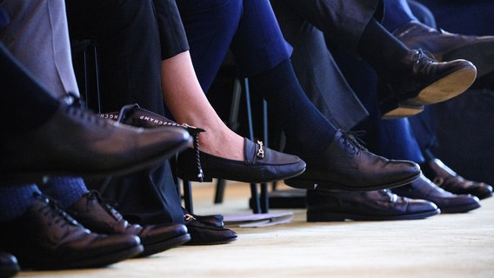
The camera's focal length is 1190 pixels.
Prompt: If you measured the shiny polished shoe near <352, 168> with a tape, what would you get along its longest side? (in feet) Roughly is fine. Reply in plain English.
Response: Approximately 1 foot.

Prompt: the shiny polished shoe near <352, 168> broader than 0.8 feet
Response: no

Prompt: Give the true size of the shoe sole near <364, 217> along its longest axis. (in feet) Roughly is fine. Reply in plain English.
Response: I'd guess 1 foot.

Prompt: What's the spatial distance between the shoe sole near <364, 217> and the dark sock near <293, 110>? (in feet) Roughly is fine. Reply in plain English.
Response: Straight line: 1 foot.

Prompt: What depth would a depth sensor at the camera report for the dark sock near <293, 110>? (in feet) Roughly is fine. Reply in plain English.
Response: About 8 feet.

